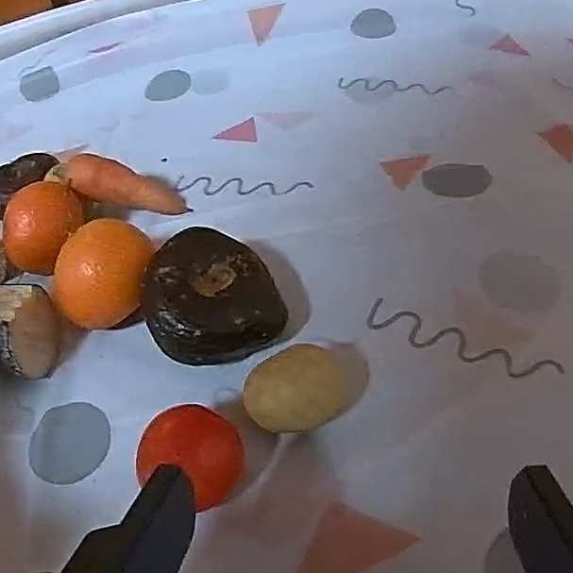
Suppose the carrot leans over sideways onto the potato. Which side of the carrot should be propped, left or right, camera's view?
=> right
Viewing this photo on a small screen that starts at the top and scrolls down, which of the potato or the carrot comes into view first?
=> the carrot
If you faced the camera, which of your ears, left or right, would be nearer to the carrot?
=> right
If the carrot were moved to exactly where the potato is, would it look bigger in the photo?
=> yes
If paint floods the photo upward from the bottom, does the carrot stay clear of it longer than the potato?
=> yes
